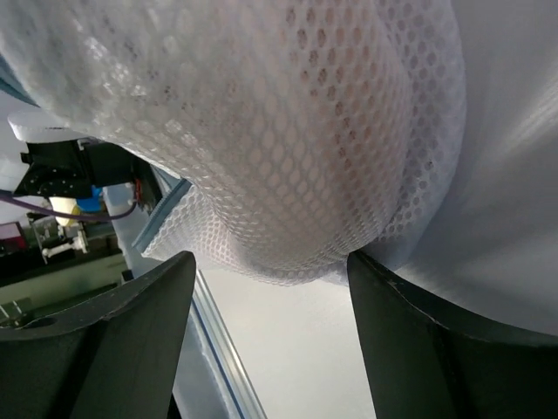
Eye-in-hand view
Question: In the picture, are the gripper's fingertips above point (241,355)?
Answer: yes

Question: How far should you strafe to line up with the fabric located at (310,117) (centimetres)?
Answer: 1.2 centimetres to the right

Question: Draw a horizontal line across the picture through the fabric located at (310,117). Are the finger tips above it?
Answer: no

